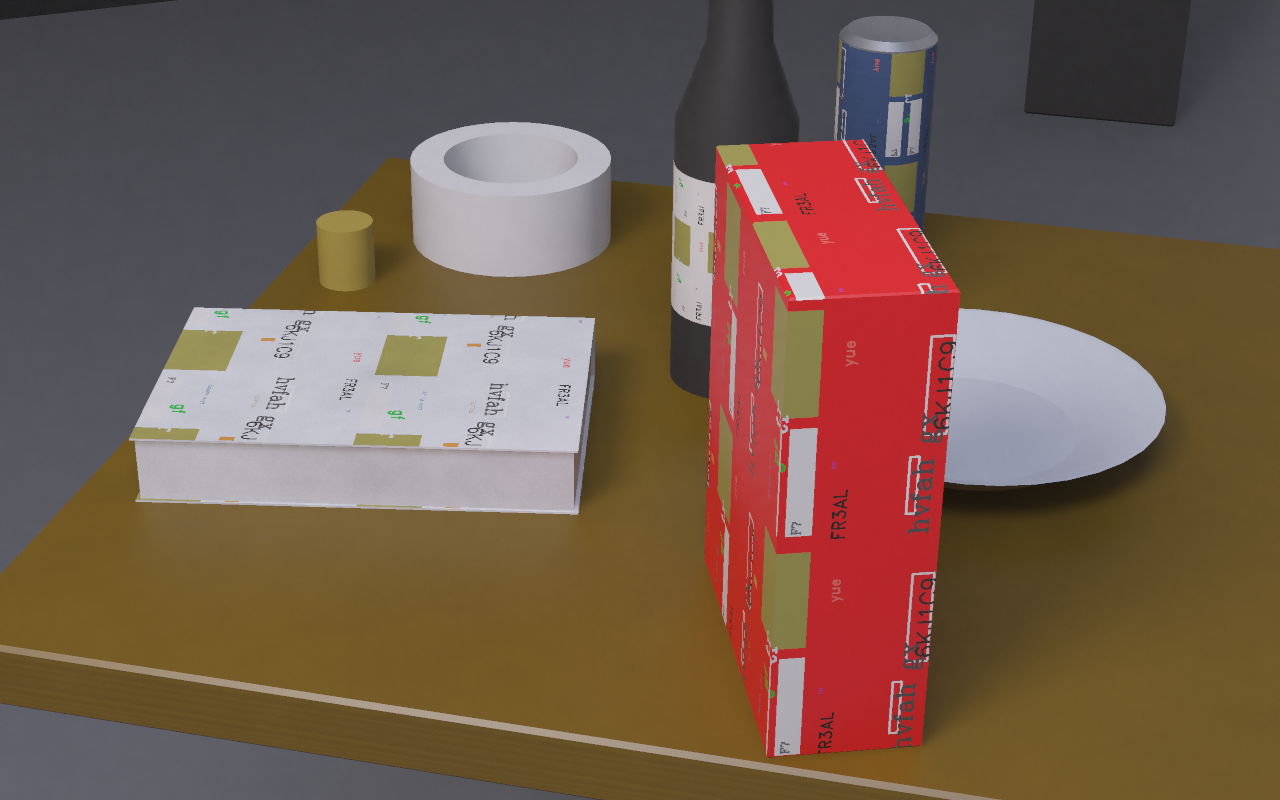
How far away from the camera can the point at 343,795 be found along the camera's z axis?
194.8cm

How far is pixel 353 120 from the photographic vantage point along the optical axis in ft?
11.171

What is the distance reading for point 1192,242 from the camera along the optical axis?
129.3 centimetres

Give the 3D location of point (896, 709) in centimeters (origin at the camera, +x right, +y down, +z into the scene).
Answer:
(9.7, 11.8, 85.2)

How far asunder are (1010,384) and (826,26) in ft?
9.125

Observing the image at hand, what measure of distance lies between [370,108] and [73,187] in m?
0.505

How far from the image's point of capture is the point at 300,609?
942 millimetres

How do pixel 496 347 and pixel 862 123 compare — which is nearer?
pixel 496 347

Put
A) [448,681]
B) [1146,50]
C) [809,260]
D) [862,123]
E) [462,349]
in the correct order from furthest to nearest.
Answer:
[1146,50] > [862,123] > [462,349] > [448,681] > [809,260]

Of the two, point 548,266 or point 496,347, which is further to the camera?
point 548,266

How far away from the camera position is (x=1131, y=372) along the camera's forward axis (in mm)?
1097

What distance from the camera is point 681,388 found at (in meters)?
1.124

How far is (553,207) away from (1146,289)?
1.082 ft

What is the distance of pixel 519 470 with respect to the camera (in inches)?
39.60

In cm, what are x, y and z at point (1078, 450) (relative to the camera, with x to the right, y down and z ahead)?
(20.8, 2.4, 106.1)

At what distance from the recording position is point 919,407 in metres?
0.791

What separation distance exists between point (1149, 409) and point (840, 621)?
11.78 inches
